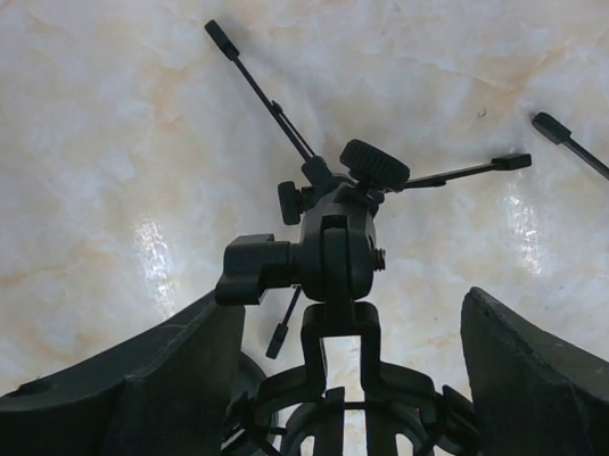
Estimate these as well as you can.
Please tell me the depth of pixel (430, 388) as seen from the camera. I need it in m.
Answer: 0.126 m.
Pixel (551, 59) from pixel (26, 369), distance? I need it in m.
Answer: 0.382 m.
How far does pixel (551, 59) lie from the point of view of this shot? I need it in m.
Answer: 0.277 m.
What's the spatial distance between pixel (6, 353) and pixel (527, 199)? I need it in m.
Answer: 0.348 m.
For this image, determine the depth of pixel (6, 353). I need it in m.
Answer: 0.334 m.
What depth does the camera see pixel (26, 369) at? I need it in m.
Answer: 0.335 m.
Range to pixel (527, 199)? I need it in m.
Answer: 0.292 m.
